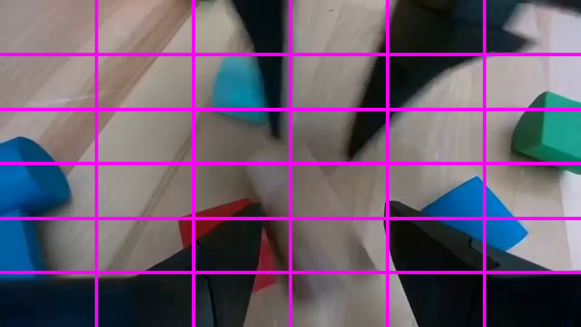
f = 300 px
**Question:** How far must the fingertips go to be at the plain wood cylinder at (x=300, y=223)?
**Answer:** 0.3 inches

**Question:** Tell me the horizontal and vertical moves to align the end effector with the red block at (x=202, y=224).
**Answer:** left 1.7 inches, then down 0.2 inches

